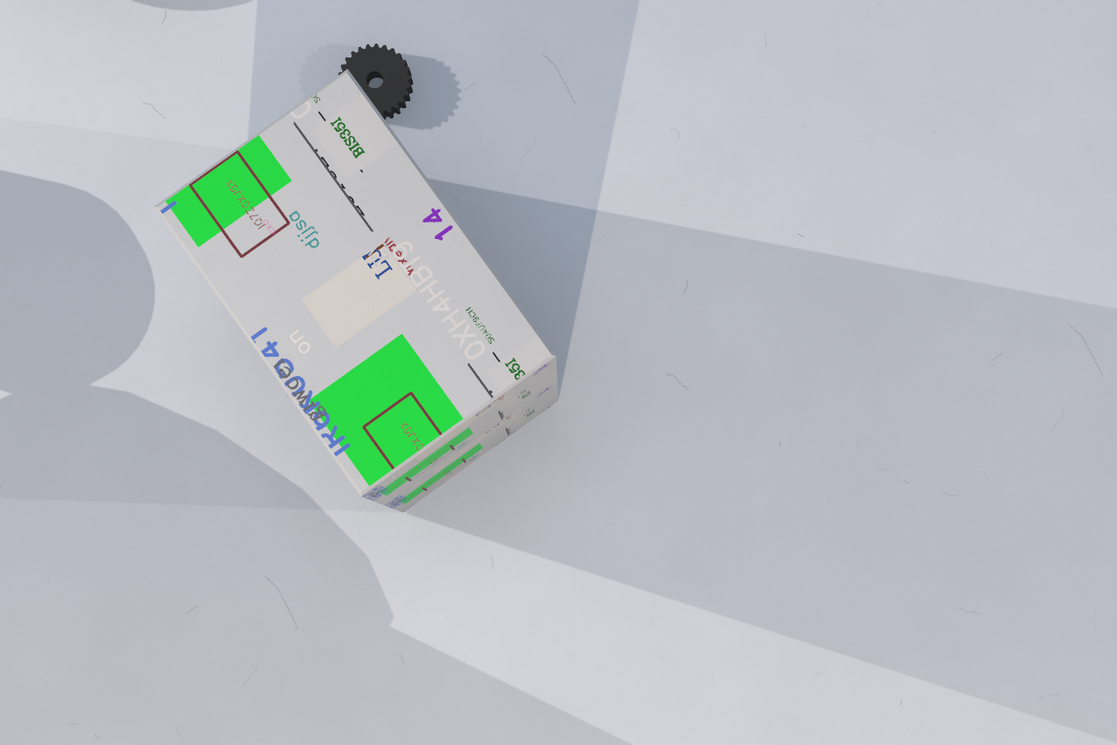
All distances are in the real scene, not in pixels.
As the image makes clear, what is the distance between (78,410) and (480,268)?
20.9cm

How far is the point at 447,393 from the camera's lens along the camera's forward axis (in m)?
0.61

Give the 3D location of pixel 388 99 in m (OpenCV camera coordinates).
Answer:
(-0.054, -0.087, 0.771)

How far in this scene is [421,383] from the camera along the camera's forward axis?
2.015ft

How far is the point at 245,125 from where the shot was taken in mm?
781

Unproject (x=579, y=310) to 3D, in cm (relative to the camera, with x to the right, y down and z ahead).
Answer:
(0.7, -2.0, 77.6)

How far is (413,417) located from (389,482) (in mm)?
27

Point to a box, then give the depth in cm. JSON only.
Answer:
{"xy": [364, 296], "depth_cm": 61.6}

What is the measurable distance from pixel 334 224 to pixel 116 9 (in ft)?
0.67

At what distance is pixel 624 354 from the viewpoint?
0.77m

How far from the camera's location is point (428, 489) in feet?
2.46

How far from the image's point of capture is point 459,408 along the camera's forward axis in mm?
614

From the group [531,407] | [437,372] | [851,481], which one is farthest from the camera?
[851,481]

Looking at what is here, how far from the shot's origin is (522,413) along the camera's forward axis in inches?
28.25

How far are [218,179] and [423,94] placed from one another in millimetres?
173

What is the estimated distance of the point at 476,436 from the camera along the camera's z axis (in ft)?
2.24

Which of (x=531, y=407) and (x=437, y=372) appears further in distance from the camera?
(x=531, y=407)

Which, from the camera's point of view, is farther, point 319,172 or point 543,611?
point 543,611
